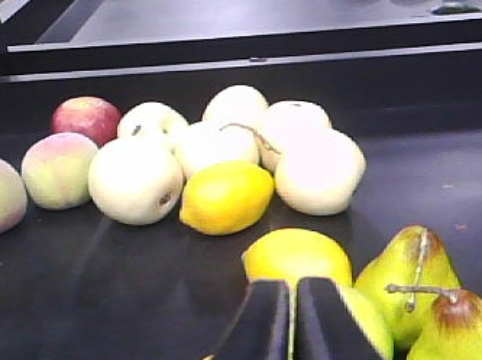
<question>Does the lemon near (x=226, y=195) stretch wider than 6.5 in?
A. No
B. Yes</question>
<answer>A.</answer>
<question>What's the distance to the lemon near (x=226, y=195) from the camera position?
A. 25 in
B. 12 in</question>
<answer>A.</answer>
